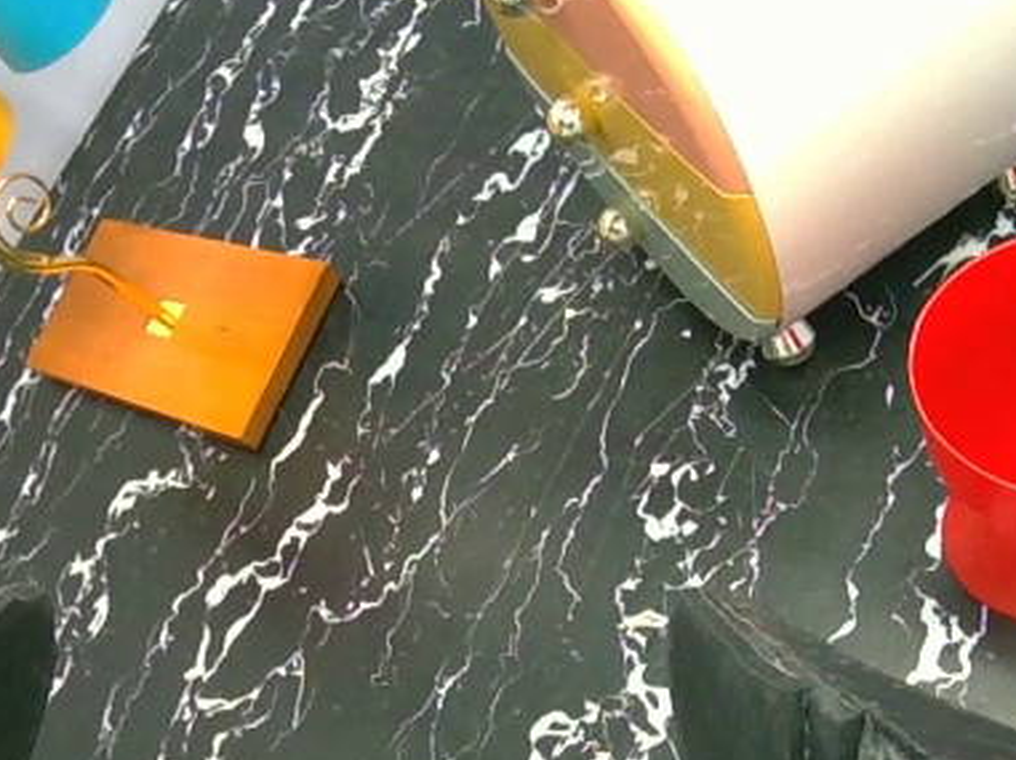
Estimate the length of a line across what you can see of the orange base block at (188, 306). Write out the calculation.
Actual span ~ 11.8 cm
Endpoints: (152, 410), (212, 241)
Span in the image = sqrt((212 - 152)**2 + (410 - 241)**2) = 179 px
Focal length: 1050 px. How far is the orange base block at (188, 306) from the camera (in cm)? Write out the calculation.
Distance from the camera = focal length * actual span / span in the image = 1050 * 11.8 / 179 = 69.2 cm
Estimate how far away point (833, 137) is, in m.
0.334
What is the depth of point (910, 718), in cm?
9.3
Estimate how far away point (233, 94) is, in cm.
76.0
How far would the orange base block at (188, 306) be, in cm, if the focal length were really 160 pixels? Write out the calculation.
Distance from the camera = focal length * actual span / span in the image = 160 * 11.8 / 179 = 10.5 cm
